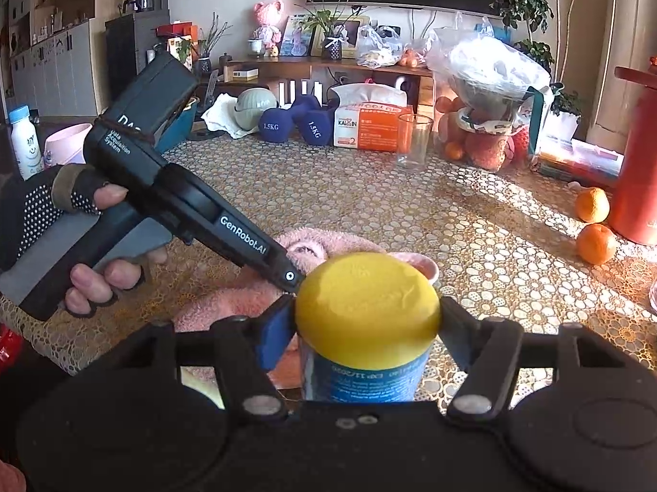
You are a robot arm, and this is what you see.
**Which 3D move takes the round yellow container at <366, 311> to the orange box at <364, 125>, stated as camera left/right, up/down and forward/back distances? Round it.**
left by 0 inches, up by 7 inches and forward by 18 inches

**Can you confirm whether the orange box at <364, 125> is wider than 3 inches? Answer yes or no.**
yes

